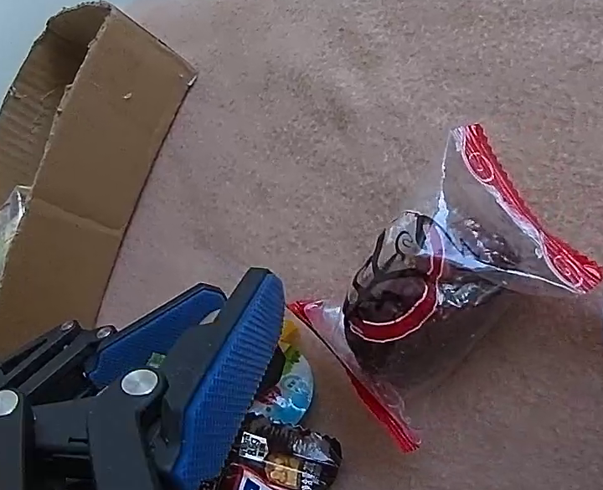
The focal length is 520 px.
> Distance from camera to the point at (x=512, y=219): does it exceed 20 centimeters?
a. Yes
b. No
b.
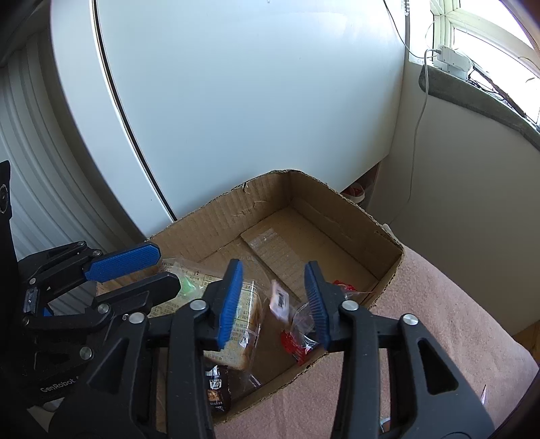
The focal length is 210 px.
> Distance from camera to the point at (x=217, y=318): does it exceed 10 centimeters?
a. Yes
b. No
b.
